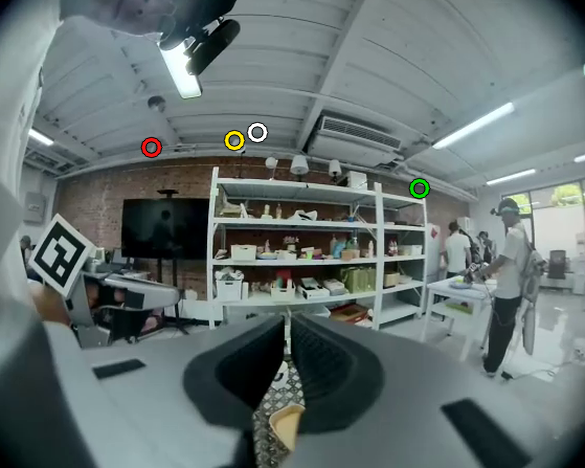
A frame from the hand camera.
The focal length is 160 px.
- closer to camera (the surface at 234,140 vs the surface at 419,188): surface at 234,140
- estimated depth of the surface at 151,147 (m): 1.99
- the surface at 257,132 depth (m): 2.13
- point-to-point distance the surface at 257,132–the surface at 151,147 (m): 1.98
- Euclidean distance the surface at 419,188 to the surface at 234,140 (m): 3.81
